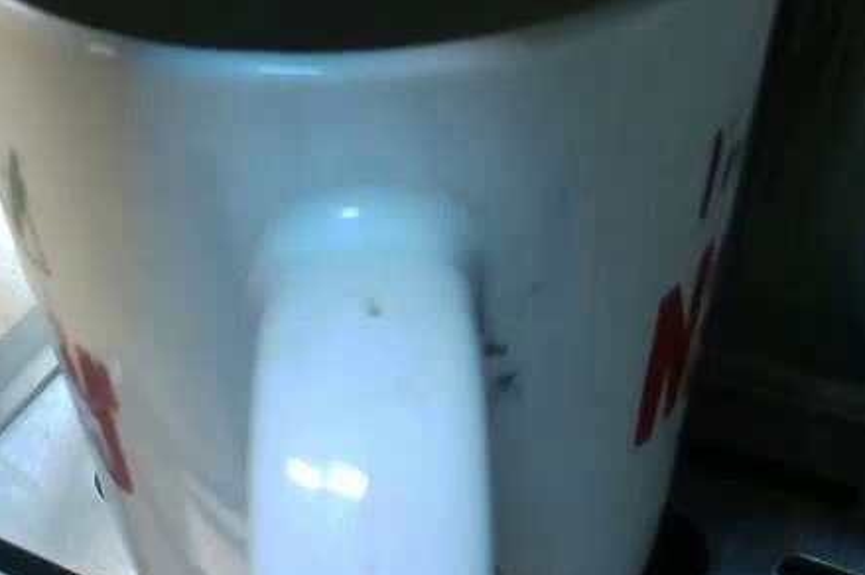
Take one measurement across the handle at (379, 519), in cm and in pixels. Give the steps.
Actual size: about 1.6 cm
Edges: (251, 519), (489, 519)
Apparent size = 489 - 251 = 238 px
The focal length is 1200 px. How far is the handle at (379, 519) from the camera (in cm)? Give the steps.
Distance = focal length * actual size / apparent size = 1200 * 1.6 / 238 = 8.1 cm
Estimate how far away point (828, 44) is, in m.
0.15
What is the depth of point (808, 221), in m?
0.17
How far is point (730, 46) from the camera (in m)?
0.11
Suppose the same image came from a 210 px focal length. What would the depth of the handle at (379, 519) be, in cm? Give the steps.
Distance = focal length * actual size / apparent size = 210 * 1.6 / 238 = 1.4 cm
